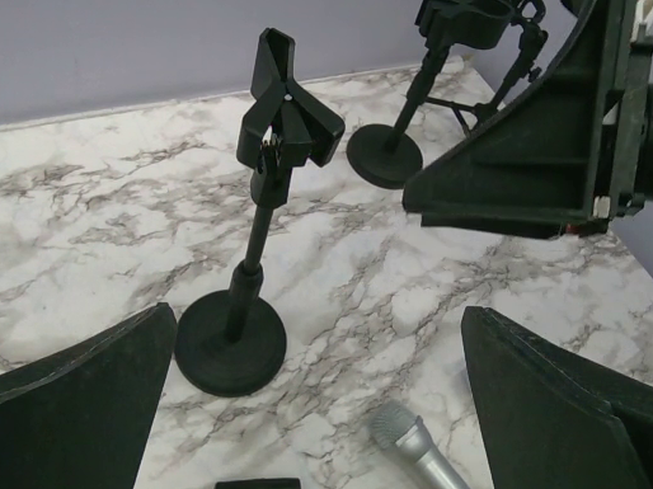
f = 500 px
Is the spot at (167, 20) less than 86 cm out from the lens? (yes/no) Yes
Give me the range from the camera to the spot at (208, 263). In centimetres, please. 54.2 cm
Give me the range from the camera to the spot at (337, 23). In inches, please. 27.6 in
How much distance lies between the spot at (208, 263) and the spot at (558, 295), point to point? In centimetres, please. 44.9 cm
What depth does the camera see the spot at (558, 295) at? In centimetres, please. 64.7 cm
